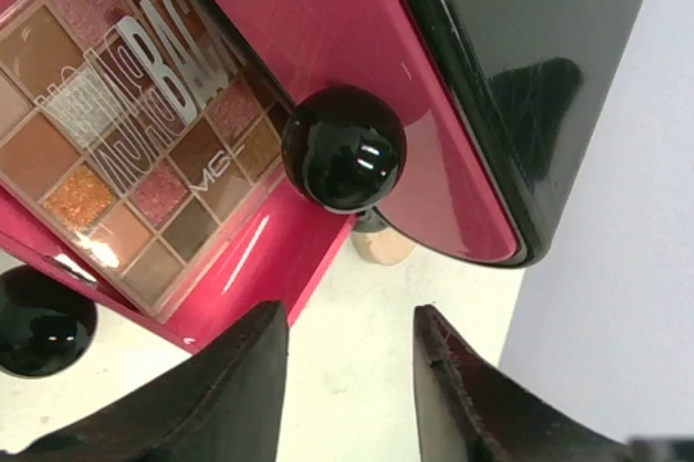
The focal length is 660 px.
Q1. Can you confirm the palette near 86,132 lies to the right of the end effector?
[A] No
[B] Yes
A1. [A]

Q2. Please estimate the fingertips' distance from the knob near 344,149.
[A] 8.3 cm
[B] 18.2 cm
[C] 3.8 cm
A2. [C]

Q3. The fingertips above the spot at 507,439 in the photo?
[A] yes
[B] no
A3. [A]

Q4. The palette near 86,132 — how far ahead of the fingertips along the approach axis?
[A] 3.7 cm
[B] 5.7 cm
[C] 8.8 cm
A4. [B]

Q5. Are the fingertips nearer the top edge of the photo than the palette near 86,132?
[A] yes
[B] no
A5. [B]

